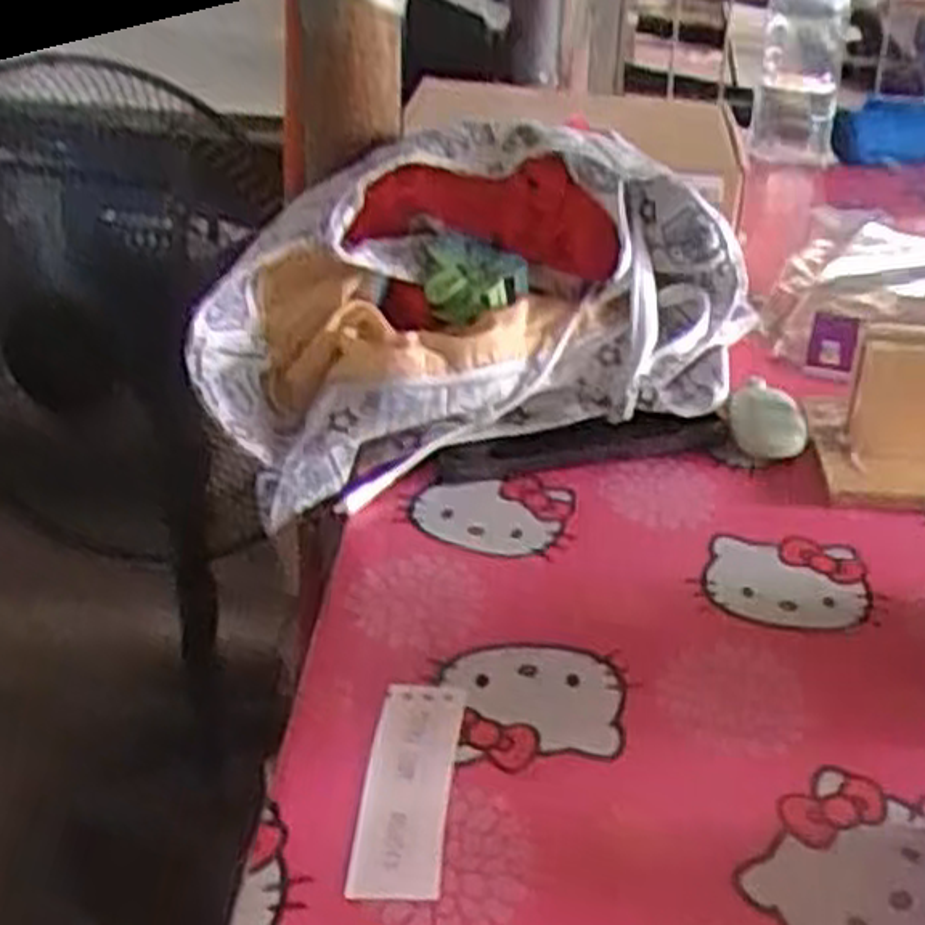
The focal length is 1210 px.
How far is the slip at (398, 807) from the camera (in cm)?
46.1
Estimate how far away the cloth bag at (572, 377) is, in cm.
67.9
